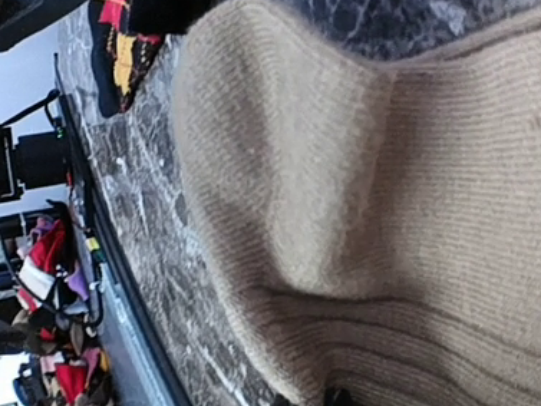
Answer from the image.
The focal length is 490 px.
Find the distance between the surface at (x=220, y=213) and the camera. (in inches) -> Roughly 3.6 inches.
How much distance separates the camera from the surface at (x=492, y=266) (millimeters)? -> I'd estimate 69 millimeters.
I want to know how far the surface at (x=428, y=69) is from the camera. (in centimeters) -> I'd estimate 7.7 centimeters.
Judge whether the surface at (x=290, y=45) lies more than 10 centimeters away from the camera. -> no
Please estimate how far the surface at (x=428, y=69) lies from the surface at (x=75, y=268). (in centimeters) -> roughly 69.9 centimeters
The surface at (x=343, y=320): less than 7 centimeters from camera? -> no
